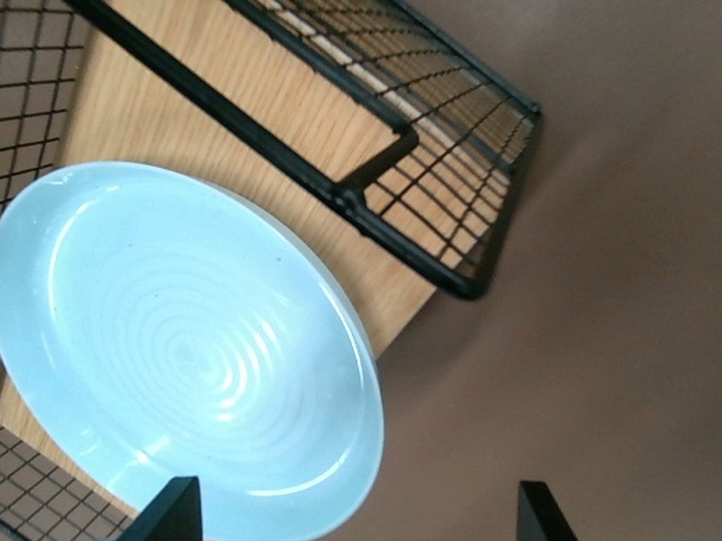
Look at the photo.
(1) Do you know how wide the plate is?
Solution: The width of the plate is 0.180 m.
